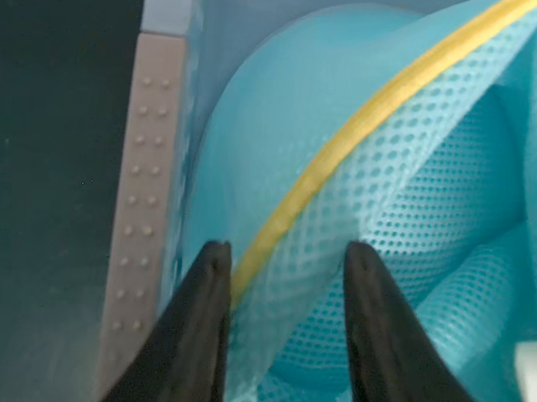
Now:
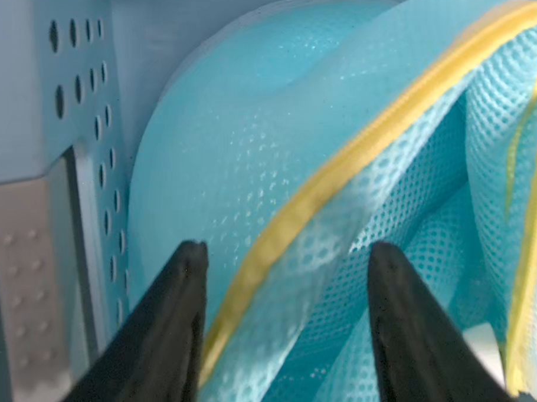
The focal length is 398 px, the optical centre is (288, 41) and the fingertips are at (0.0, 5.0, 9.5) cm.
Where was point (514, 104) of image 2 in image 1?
out of view
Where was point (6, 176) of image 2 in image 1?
[157, 28]
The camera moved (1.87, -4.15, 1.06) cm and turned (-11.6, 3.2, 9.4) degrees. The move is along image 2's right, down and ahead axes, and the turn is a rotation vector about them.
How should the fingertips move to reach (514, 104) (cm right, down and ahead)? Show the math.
Same point in image 1: out of view, so can't triangulate
Estimated depth ≈ 12.0 cm
Right of the camera = (x − centre x) × depth / focal length = (514 − 288) × 12.0 / 398 = 6.8 cm
Down from the camera = (y − centre y) × depth / focal length = (104 − 41) × 12.0 / 398 = 1.9 cm
Offset = (right, down, depth) − fingertips = (6.8, 1.9, 12.0) − (0.0, 5.0, 9.5) = (6.8, -3.1, 2.5) cm
Would closing now pinch that exact spot? no
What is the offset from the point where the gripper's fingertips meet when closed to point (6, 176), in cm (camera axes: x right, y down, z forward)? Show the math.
Same point in image 1: (157, 28)
Lens distortion: small
Corrected for the turn = (157, 28) rotated by (11.6, -3.2, -9.4) degrees = (122, -30)
Shift in y = -30 − 176 = -206 px
Pixels from centre = -30 − 41 = -71 px
Depth = (focal length × move down − pixels from centre × move ahead) / shift = (398 × (-4.15) − (-71) × 1.06) / (-206) = (-1651.7 − (-75.26)) / (-206) = -1576.44 / (-206) = 7.7 cm
Right of the camera ≈ -5.5 cm
Down from the camera ≈ 2.4 cm
Offset = (right, down, depth) − fingertips = (-5.5, 2.4, 7.7) − (0.0, 5.0, 9.5) = (-5.5, -2.6, -1.8) cm
Would closing now pinch that exact spot? no
